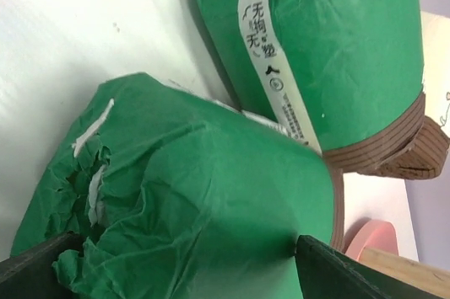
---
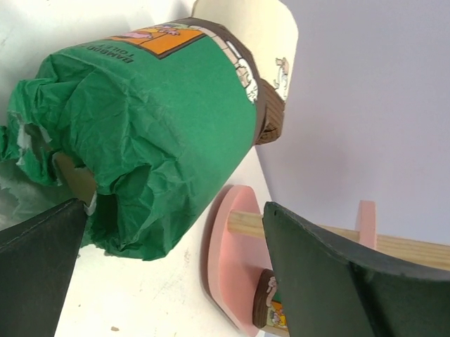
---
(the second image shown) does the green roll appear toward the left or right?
Left
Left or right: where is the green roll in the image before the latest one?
Right
